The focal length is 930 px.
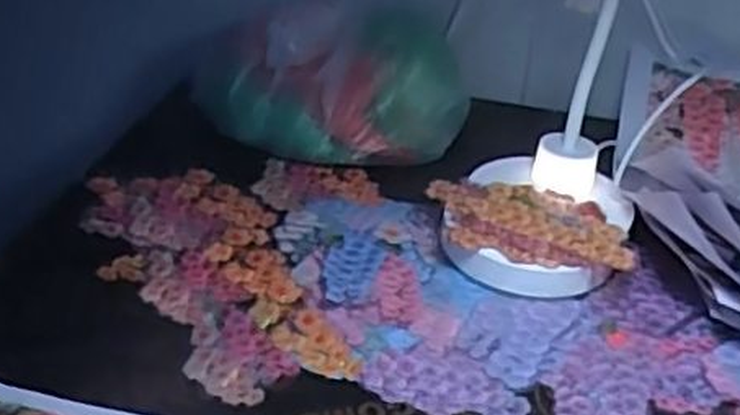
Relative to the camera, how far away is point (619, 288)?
0.602 metres

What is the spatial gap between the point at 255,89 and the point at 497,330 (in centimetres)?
28.2

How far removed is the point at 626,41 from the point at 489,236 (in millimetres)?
273

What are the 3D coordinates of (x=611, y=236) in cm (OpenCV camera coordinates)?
(15.9, 1.9, 61.6)

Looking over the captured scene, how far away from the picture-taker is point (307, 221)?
65.2 centimetres

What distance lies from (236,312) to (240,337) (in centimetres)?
2.2

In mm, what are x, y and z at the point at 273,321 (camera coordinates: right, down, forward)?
(-57, 67, 556)

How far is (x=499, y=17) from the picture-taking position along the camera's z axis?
2.782 ft

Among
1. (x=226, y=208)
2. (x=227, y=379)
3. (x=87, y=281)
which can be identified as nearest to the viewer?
(x=227, y=379)

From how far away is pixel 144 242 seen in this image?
62.3 centimetres

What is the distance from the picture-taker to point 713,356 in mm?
552

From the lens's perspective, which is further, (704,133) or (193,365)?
(704,133)

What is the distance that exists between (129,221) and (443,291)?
8.75 inches

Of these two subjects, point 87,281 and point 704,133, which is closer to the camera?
point 87,281

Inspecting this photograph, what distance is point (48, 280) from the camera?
0.581 metres

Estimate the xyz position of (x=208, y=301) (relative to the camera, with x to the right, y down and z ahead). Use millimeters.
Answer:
(-98, 57, 568)

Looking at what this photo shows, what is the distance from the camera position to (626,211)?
0.649m

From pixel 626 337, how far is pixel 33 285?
1.189ft

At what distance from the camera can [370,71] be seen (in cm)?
71.7

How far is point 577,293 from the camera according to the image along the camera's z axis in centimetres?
58.6

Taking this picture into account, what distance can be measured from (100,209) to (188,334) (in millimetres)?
157

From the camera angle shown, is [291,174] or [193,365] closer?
[193,365]

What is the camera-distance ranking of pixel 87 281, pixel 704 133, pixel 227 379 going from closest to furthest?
pixel 227 379 → pixel 87 281 → pixel 704 133
